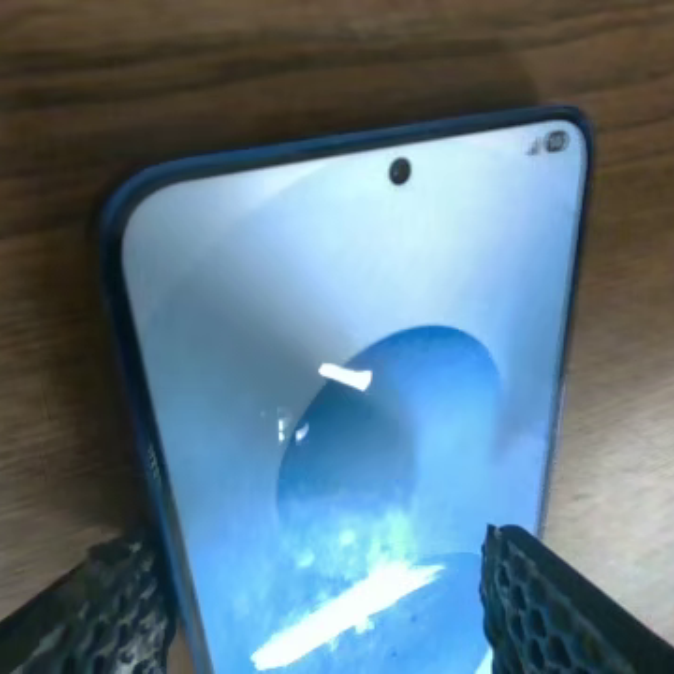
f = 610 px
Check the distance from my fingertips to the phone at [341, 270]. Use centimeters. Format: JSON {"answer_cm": 4.5}
